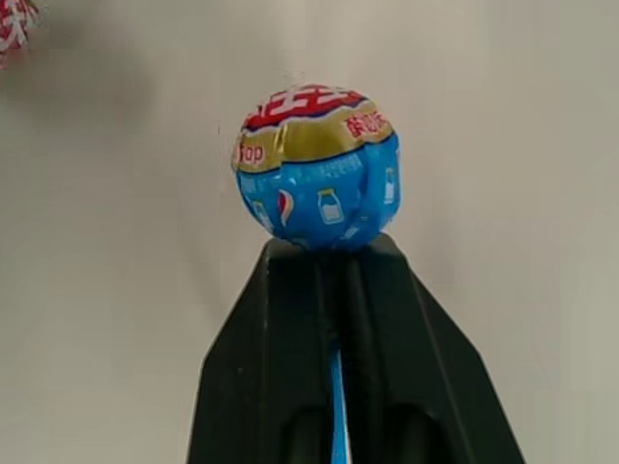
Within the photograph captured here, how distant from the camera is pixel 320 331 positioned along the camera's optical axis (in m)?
0.067

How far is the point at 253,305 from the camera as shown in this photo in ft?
0.236

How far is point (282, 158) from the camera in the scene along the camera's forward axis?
77mm

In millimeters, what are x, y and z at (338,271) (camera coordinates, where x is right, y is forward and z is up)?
(4, 80, -6)

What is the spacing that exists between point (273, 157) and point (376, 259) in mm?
22

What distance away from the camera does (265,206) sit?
8.0 centimetres

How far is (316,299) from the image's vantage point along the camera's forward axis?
0.236 ft

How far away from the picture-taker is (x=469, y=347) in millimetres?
70

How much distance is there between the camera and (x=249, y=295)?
0.074 meters

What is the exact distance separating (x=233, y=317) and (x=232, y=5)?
0.102m

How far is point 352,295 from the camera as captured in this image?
7.4cm

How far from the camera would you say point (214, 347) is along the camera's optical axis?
0.228 feet

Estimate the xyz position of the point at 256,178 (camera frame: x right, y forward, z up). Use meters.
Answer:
(-0.008, 0.080, 0.008)

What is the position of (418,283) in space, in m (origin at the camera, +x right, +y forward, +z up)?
(0.016, 0.077, -0.007)
